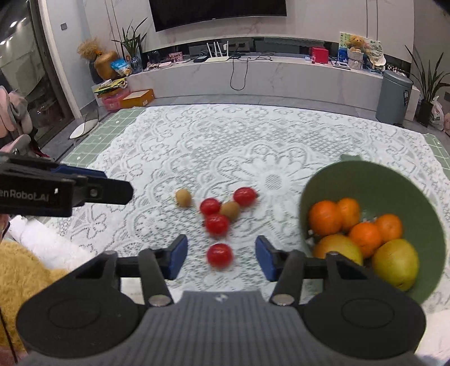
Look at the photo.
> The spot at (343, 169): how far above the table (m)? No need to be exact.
It's 0.07 metres up.
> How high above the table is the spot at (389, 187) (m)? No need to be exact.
It's 0.06 metres up.
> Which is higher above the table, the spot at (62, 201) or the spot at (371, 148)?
It's the spot at (62, 201).
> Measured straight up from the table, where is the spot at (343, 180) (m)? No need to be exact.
It's 0.06 metres up.
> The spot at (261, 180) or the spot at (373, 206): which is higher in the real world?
The spot at (373, 206) is higher.
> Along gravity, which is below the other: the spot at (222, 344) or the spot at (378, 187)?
It's the spot at (378, 187).
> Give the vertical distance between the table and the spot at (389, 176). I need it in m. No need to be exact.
It's 0.07 metres up.
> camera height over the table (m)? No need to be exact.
The camera is at 0.24 metres.
